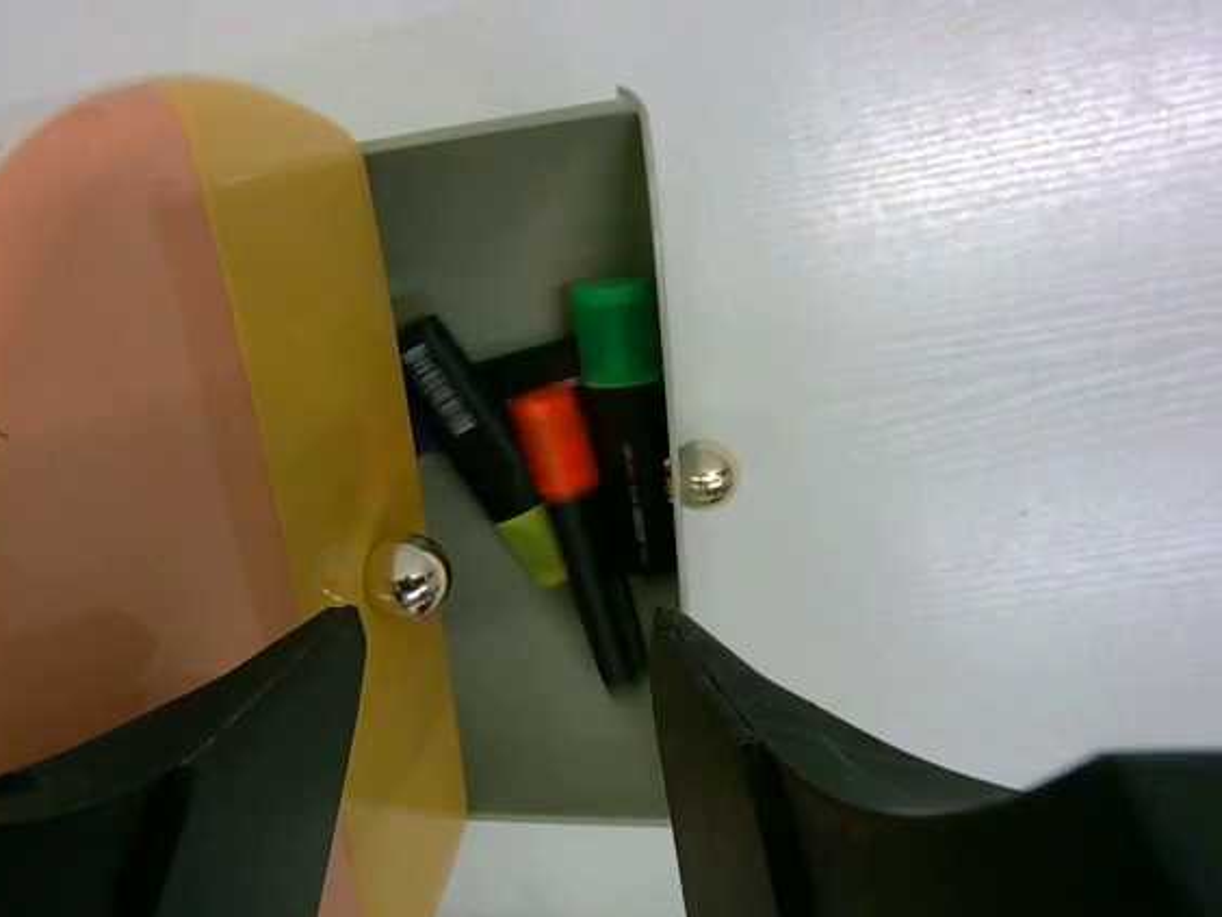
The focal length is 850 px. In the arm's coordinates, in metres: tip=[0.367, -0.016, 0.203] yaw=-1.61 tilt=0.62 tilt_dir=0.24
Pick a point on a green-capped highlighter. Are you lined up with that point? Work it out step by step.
Green-capped highlighter: at (612, 332)
Going straight down, the gripper lands at: (594, 463)
Offset right in the image ≈ 0.005 m
Offset up in the image ≈ 0.042 m
Image right, in the arm's axes = (cos(yaw), sin(yaw)) = (cos(-1.61), sin(-1.61)) = (-0.039, -0.999)
Image up, in the arm's axes = (-sin(yaw), cos(yaw)) = (0.999, -0.039)
Move = offset right × image right + offset up × image up = 0.005 × (-0.039, -0.999) + 0.042 × (0.999, -0.039) = (0.042, -0.007) m
Target = tip + move = (0.367, -0.016) + (0.042, -0.007) = (0.409, -0.023) m
Length of the move = √(0.042² + (-0.007)²) = 0.043 m
Lined up (within 0.02 m)? 0.043 ≥ 0.02, so no
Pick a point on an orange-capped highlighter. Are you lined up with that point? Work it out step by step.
Orange-capped highlighter: at (553, 438)
Going straight down, the gripper lands at: (594, 463)
Offset right in the image ≈ -0.013 m
Offset up in the image ≈ 0.008 m
Image right, in the arm's axes = (cos(yaw), sin(yaw)) = (cos(-1.61), sin(-1.61)) = (-0.039, -0.999)
Image up, in the arm's axes = (-sin(yaw), cos(yaw)) = (0.999, -0.039)
Move = offset right × image right + offset up × image up = -0.013 × (-0.039, -0.999) + 0.008 × (0.999, -0.039) = (0.008, 0.013) m
Target = tip + move = (0.367, -0.016) + (0.008, 0.013) = (0.375, -0.003) m
Length of the move = √(0.008² + 0.013²) = 0.015 m
Lined up (within 0.02 m)? 0.015 < 0.02, so yes
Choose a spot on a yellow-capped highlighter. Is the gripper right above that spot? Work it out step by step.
Yellow-capped highlighter: at (531, 547)
Going straight down, the gripper lands at: (594, 463)
Offset right in the image ≈ -0.023 m
Offset up in the image ≈ -0.032 m
Image right, in the arm's axes = (cos(yaw), sin(yaw)) = (cos(-1.61), sin(-1.61)) = (-0.039, -0.999)
Image up, in the arm's axes = (-sin(yaw), cos(yaw)) = (0.999, -0.039)
Move = offset right × image right + offset up × image up = -0.023 × (-0.039, -0.999) + (-0.032) × (0.999, -0.039) = (-0.031, 0.024) m
Target = tip + move = (0.367, -0.016) + (-0.031, 0.024) = (0.336, 0.008) m
Length of the move = √((-0.031)² + 0.024²) = 0.039 m
Lined up (within 0.02 m)? 0.039 ≥ 0.02, so no
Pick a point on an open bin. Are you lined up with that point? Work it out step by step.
Open bin: at (531, 239)
Going straight down, the gripper lands at: (594, 463)
Offset right in the image ≈ -0.021 m
Offset up in the image ≈ 0.070 m
Image right, in the arm's axes = (cos(yaw), sin(yaw)) = (cos(-1.61), sin(-1.61)) = (-0.039, -0.999)
Image up, in the arm's axes = (-sin(yaw), cos(yaw)) = (0.999, -0.039)
Move = offset right × image right + offset up × image up = -0.021 × (-0.039, -0.999) + 0.070 × (0.999, -0.039) = (0.071, 0.018) m
Target = tip + move = (0.367, -0.016) + (0.071, 0.018) = (0.438, 0.002) m
Length of the move = √(0.071² + 0.018²) = 0.073 m
Lined up (within 0.02 m)? 0.073 ≥ 0.02, so no
